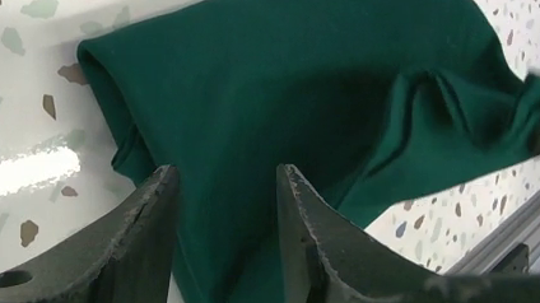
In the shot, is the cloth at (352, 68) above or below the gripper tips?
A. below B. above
B. above

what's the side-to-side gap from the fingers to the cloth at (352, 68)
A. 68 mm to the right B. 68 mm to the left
A. 68 mm to the right

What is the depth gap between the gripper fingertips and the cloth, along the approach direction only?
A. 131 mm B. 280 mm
A. 131 mm

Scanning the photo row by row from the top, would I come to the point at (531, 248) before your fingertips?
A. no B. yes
A. no

